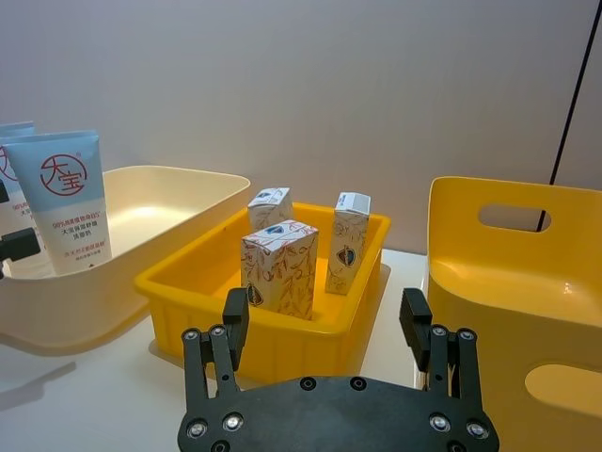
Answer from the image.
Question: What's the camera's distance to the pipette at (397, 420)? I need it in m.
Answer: This image doesn't seem to have a pipette in it.

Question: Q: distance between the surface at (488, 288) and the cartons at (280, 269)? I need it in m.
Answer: That's roughly 0.284m.

